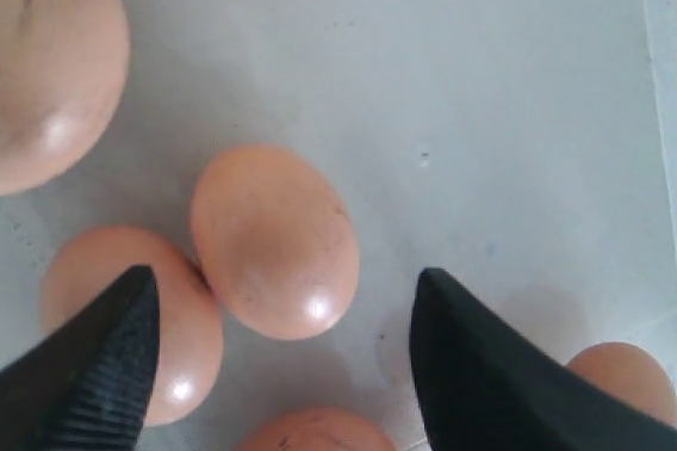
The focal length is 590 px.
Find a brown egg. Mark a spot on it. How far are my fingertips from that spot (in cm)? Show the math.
Where the fingertips would meet: at (290, 307), depth ~ 12.0 cm
Brown egg: at (275, 241), depth ~ 13.8 cm
Forward = object depth - fingertip depth = 13.8 - 12.0 = 1.8 cm
Right of the fingertips ~ -0.4 cm
Down from the fingertips ~ -1.1 cm
Straight-line distance = sqrt(forward**2 + right**2 + down**2) = sqrt(1.8**2 + (-0.4)**2 + (-1.1)**2) = 2.1 cm
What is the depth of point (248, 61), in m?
0.176
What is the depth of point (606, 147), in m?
0.225
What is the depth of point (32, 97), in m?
0.120
